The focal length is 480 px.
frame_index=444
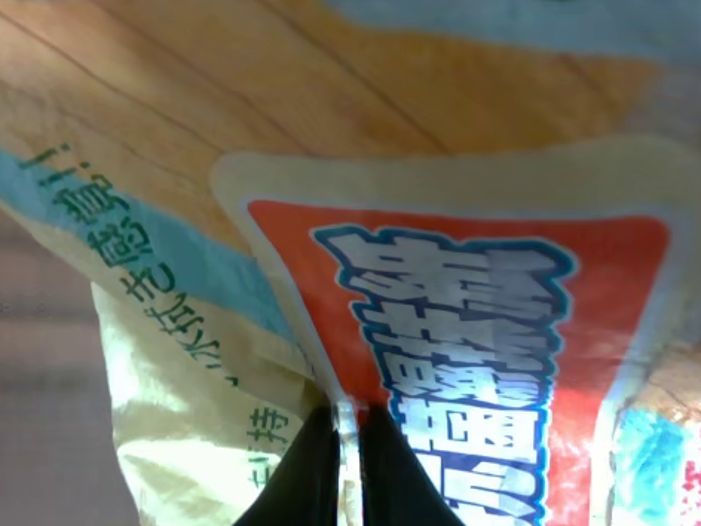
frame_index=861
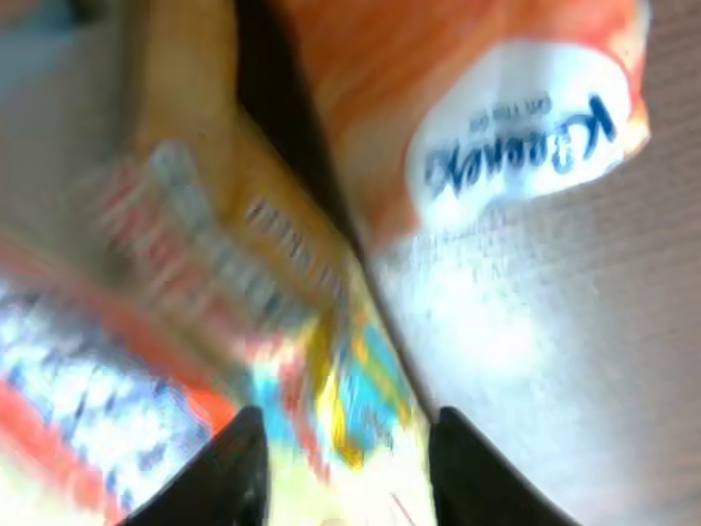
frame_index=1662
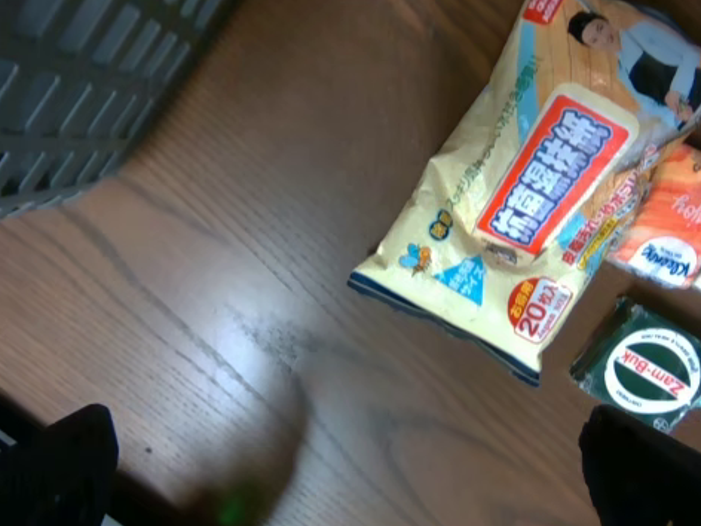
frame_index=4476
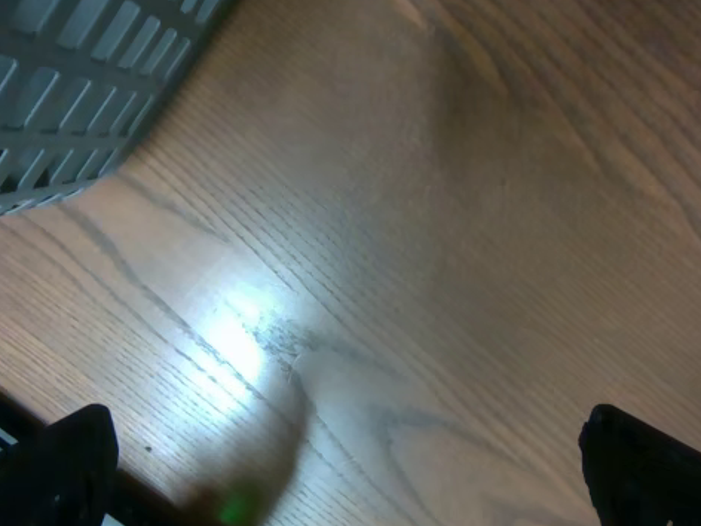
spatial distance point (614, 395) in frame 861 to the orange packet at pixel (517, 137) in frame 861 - 100 mm
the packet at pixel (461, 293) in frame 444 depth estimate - 100 mm
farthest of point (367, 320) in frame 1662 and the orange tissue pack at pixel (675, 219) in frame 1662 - Point (367, 320) in frame 1662
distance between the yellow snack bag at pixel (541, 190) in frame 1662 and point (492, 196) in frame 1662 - 26 mm
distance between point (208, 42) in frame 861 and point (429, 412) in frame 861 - 109 mm
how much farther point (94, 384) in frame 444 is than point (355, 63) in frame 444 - 22 mm
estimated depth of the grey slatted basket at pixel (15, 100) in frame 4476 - 168 mm
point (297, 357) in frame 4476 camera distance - 336 mm
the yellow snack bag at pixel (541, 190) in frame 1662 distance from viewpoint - 268 mm
